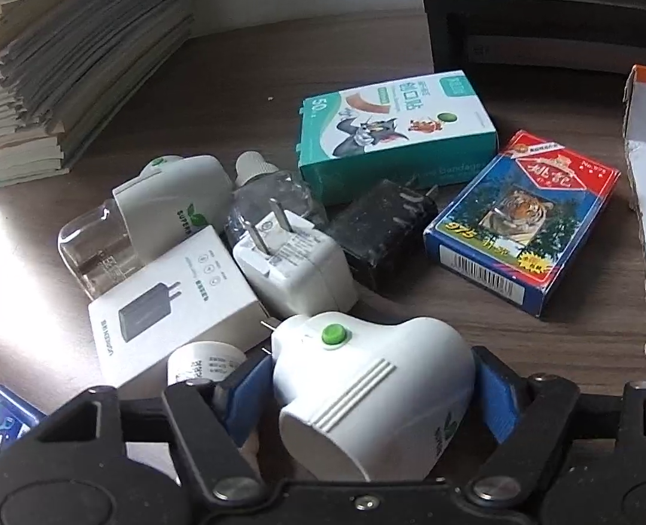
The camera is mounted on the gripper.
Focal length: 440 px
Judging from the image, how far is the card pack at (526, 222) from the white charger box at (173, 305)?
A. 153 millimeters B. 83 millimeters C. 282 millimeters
A
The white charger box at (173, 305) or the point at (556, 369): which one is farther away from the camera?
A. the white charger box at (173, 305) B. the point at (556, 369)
A
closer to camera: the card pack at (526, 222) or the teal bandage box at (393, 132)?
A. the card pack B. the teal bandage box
A
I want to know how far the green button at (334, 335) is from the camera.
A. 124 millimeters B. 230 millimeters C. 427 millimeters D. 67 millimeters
A
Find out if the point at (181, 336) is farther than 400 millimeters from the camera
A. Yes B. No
B
